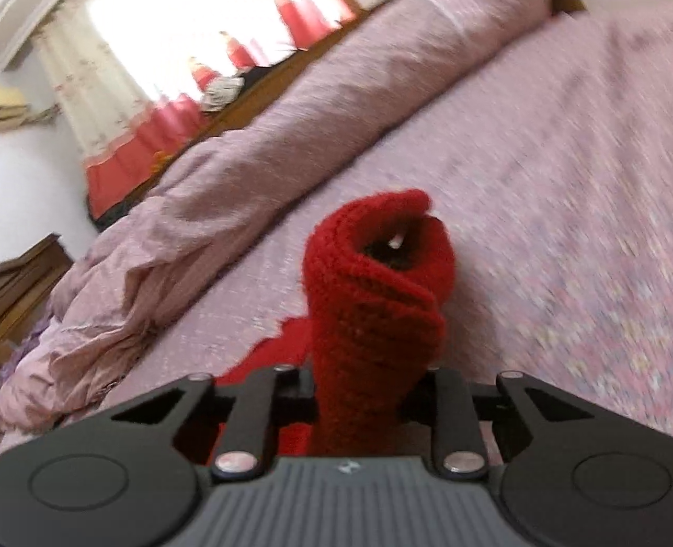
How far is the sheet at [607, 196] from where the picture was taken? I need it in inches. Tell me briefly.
The camera sees the sheet at [607, 196] at a depth of 8.1 inches.
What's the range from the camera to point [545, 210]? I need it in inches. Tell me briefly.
Seen from the camera, point [545, 210] lies at a depth of 9.5 inches.
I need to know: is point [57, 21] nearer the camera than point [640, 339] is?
no
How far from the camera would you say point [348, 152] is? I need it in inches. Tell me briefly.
In this image, the depth of point [348, 152] is roughly 24.8 inches.
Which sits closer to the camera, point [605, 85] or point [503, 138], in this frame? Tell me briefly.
Looking at point [605, 85] and point [503, 138], the camera sits closer to point [605, 85].
